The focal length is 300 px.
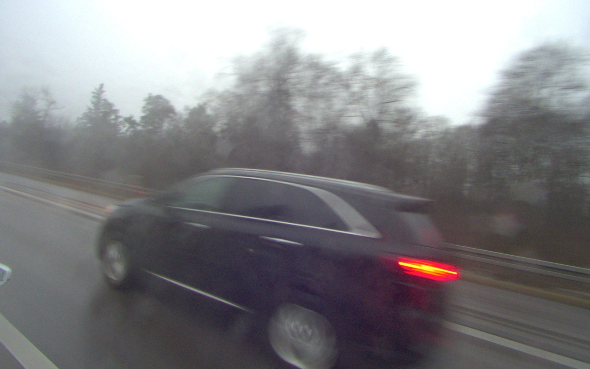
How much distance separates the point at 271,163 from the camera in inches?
995

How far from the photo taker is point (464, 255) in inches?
80.5

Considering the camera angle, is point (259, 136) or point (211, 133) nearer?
point (211, 133)

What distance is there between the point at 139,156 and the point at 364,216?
1549 centimetres

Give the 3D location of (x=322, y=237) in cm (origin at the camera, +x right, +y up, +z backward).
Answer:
(23, -38, -270)

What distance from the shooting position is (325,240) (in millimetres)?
2660

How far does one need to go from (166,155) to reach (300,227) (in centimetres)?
2060

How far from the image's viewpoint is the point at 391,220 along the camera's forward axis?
239cm

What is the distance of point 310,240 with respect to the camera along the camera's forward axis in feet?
8.79

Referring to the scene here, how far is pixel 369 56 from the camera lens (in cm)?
128

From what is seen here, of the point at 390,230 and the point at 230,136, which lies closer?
the point at 390,230

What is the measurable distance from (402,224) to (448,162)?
66 cm

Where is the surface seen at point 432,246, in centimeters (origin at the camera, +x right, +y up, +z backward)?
(102, -39, -227)

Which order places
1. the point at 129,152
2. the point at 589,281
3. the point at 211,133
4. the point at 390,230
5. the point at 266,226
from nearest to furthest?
the point at 390,230
the point at 266,226
the point at 589,281
the point at 211,133
the point at 129,152

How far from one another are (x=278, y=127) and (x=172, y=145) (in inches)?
325

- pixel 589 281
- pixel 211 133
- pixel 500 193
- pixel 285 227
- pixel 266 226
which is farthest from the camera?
pixel 211 133

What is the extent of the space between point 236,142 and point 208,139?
2384 millimetres

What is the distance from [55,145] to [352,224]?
36.8 m

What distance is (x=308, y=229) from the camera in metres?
2.96

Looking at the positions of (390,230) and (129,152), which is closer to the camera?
(390,230)

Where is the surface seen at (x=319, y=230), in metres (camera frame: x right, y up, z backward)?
(0.22, -0.34, -2.88)

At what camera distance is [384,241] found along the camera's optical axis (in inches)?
89.6

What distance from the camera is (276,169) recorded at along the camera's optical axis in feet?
83.6
